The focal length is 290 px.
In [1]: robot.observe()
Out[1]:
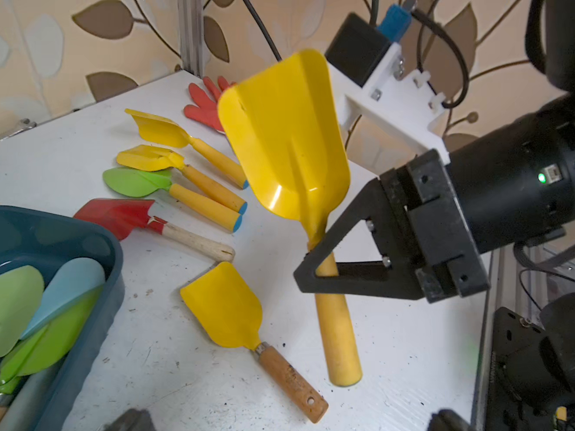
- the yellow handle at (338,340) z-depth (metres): 0.195
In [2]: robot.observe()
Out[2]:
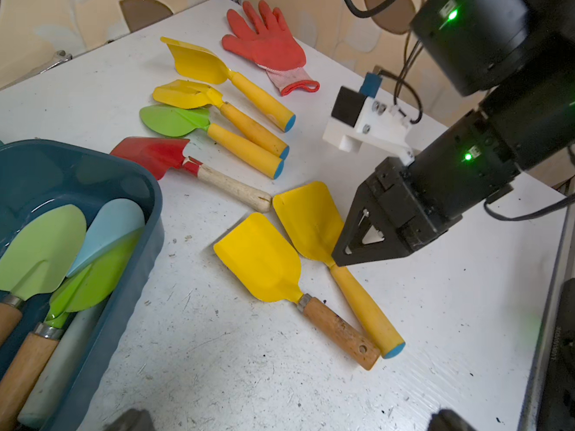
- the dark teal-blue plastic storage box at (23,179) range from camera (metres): 0.276
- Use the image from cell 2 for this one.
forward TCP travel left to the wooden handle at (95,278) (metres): 0.149
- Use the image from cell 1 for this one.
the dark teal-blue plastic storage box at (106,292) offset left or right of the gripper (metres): 0.162 left
